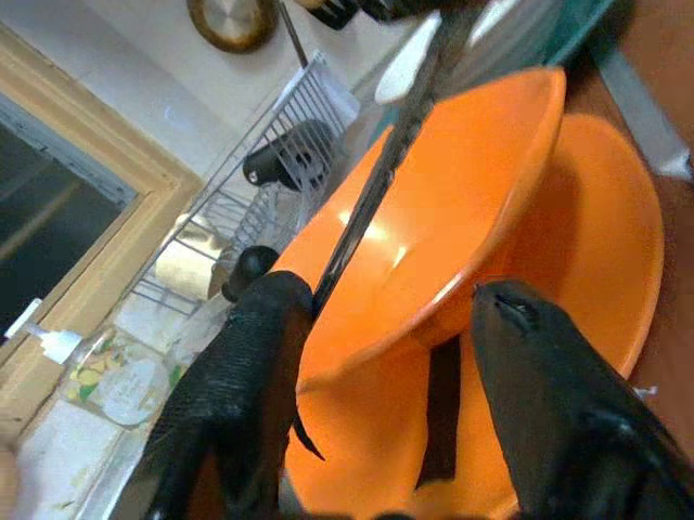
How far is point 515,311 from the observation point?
7.9cm

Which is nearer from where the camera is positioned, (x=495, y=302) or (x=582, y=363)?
(x=582, y=363)

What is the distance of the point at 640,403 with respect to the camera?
0.06 m

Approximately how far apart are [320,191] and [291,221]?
0.176 ft

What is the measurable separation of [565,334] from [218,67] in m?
0.84

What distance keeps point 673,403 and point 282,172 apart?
45.0cm

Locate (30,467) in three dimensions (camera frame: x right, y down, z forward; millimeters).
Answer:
(-322, 208, 438)

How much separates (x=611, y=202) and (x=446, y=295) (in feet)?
0.30

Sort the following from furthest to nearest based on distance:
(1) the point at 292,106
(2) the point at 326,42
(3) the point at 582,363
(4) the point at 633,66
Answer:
(2) the point at 326,42
(1) the point at 292,106
(4) the point at 633,66
(3) the point at 582,363

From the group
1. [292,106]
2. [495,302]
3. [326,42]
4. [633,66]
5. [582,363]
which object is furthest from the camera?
[326,42]

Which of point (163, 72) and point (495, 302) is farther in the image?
point (163, 72)

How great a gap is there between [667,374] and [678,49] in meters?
0.19

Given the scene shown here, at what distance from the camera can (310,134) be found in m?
0.55

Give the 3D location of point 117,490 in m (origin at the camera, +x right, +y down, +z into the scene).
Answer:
(-0.235, 0.232, 0.439)

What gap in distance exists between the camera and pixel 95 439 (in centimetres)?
48.1

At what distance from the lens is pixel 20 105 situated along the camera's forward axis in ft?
2.14

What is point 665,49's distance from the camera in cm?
23.6

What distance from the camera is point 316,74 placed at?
0.57 m

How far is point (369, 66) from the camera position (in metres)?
0.73

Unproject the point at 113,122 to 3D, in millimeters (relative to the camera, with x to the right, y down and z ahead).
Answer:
(-380, -222, 695)

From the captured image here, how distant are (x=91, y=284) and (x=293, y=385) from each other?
23.33 inches

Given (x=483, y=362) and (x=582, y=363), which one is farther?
(x=483, y=362)

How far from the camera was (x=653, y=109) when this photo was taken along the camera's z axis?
0.702ft
